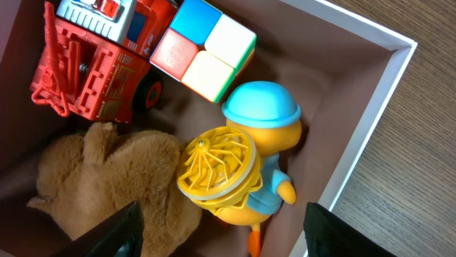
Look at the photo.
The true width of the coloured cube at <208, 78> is three centimetres.
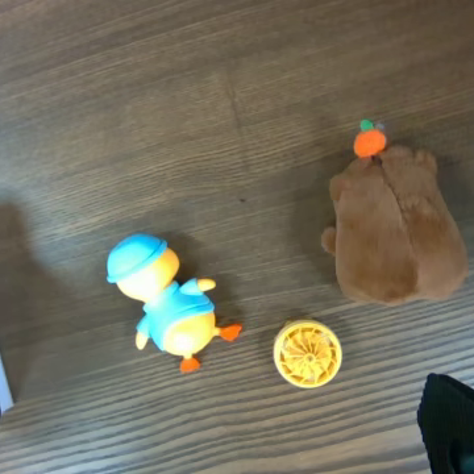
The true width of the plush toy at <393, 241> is ten centimetres.
